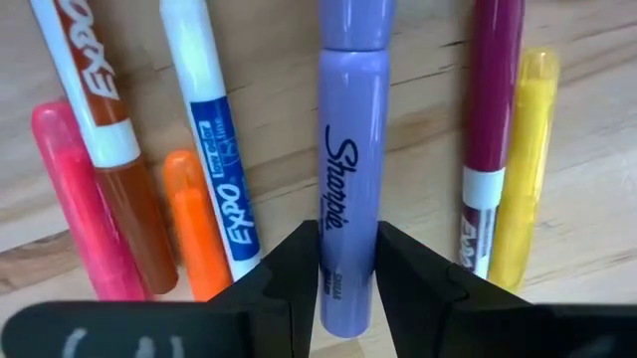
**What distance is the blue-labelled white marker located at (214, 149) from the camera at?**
0.087 m

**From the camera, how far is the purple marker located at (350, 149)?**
0.077 m

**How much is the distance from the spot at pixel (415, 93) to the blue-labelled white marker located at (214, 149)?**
0.060 m

